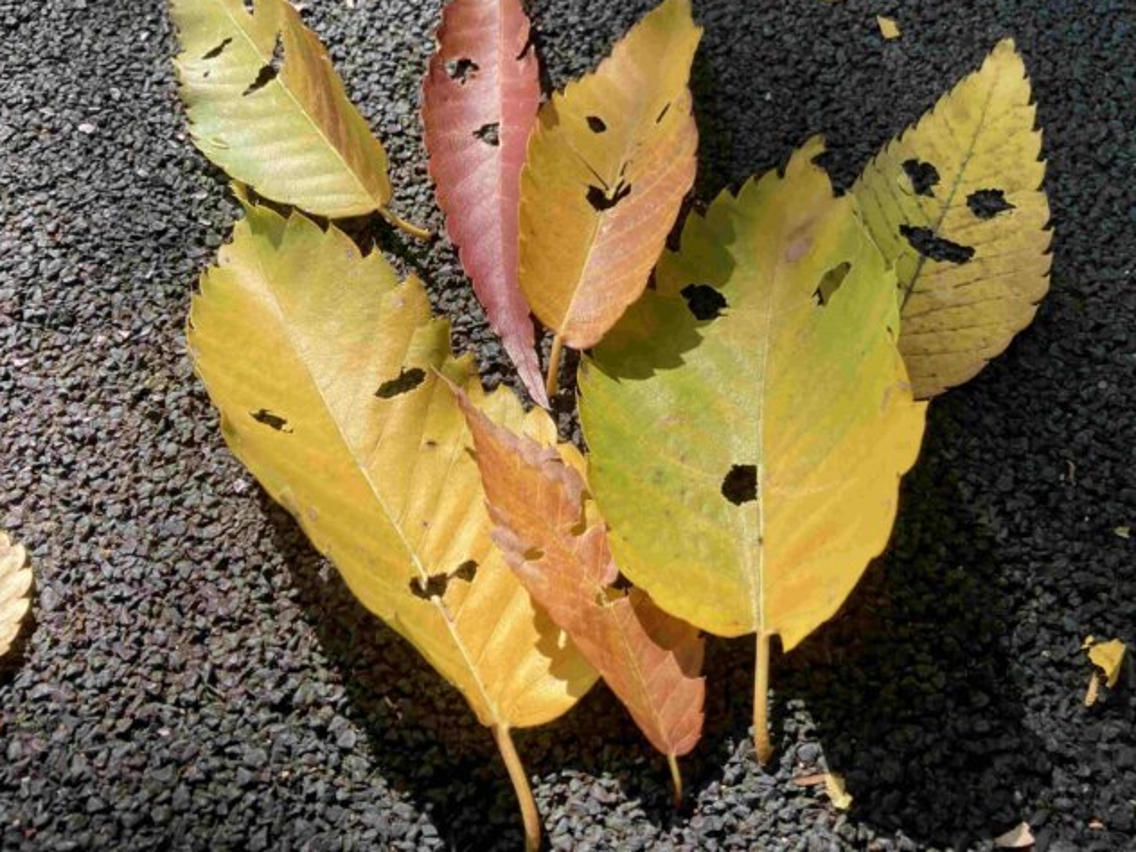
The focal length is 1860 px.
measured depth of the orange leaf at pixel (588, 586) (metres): 0.359
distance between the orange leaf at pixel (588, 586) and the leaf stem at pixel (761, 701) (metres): 0.041
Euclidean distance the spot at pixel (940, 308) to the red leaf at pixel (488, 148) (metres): 0.111
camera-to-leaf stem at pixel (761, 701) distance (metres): 0.362
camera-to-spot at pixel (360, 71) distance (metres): 0.484
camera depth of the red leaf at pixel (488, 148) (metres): 0.439
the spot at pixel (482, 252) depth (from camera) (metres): 0.424
